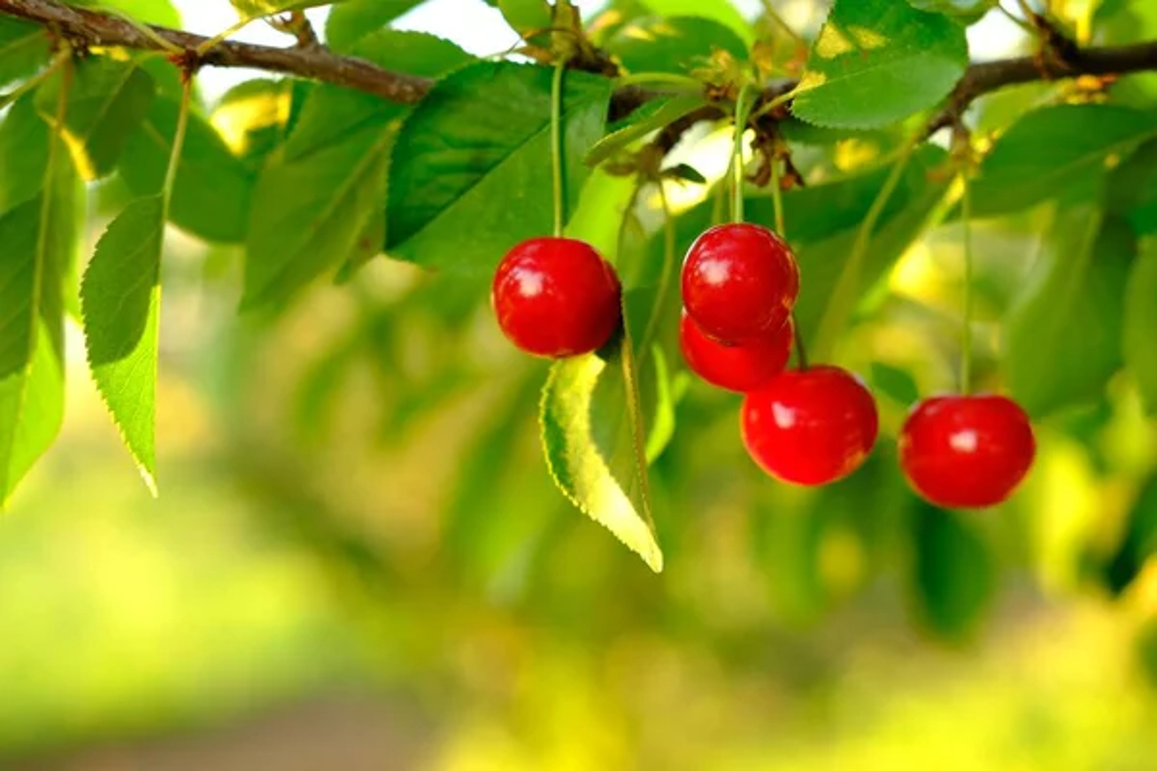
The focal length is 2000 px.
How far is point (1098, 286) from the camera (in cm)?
36.6
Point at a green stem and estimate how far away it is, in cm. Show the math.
Pixel: (857, 257)
Edges: (818, 353), (916, 133)
Span in the image = √((916 - 818)² + (353 - 133)²) = 241 px
True span ≈ 4.1 cm
Distance from the camera = focal length · true span / span in the image = 2000 · 4.1 / 241 = 34.0 cm
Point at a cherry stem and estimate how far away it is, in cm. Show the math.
Pixel: (967, 288)
Edges: (967, 172), (967, 394)
Span in the image = 394 - 172 = 222 px
True span ≈ 3.7 cm
Distance from the camera = focal length · true span / span in the image = 2000 · 3.7 / 222 = 33.3 cm
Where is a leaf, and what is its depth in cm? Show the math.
Pixel: (128, 326)
Edges: (128, 207), (155, 492)
Span in the image = √((155 - 128)² + (492 - 207)²) = 286 px
True span ≈ 3.9 cm
Distance from the camera = focal length · true span / span in the image = 2000 · 3.9 / 286 = 27.3 cm
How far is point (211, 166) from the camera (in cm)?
32.8
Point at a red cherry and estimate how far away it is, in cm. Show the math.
Pixel: (810, 425)
Edges: (743, 434), (876, 415)
Span in the image = √((876 - 743)² + (434 - 415)²) = 134 px
True span ≈ 2.0 cm
Distance from the camera = focal length · true span / span in the image = 2000 · 2.0 / 134 = 29.9 cm
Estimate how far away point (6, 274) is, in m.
0.300
